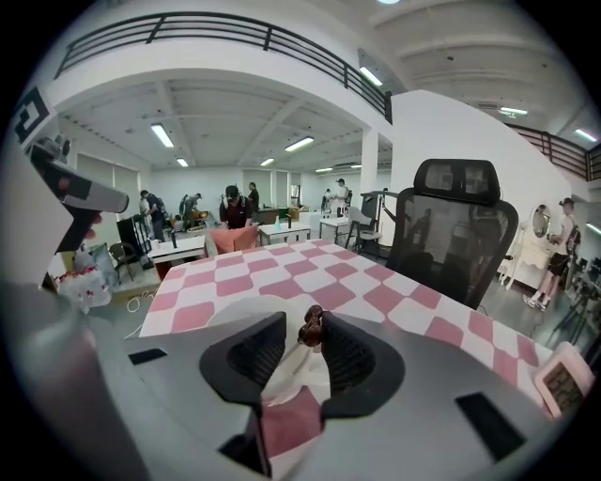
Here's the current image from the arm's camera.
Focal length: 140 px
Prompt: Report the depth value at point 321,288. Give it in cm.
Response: 31.2 centimetres

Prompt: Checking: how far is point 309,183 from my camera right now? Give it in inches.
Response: 257.5 inches

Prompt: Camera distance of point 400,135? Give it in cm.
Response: 259.4 centimetres

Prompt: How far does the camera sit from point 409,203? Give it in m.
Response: 0.573 metres

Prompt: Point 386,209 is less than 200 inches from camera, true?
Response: yes

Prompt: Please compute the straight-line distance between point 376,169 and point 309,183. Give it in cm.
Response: 435.0 centimetres

